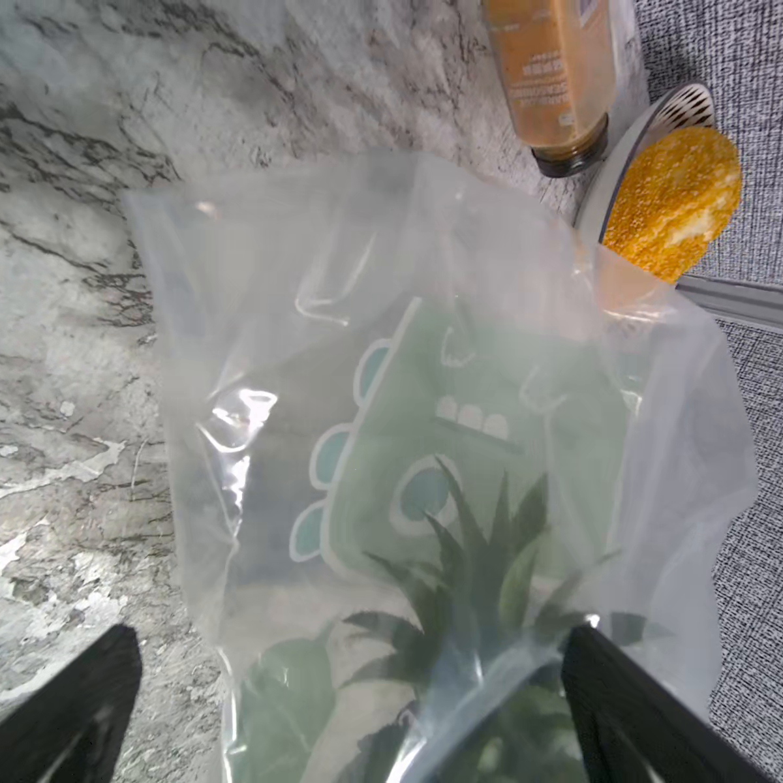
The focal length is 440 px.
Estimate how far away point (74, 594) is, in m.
0.197
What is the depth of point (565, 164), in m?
0.267
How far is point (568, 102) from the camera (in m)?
0.234
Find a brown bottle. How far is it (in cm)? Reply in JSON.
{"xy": [549, 36], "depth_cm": 21.3}
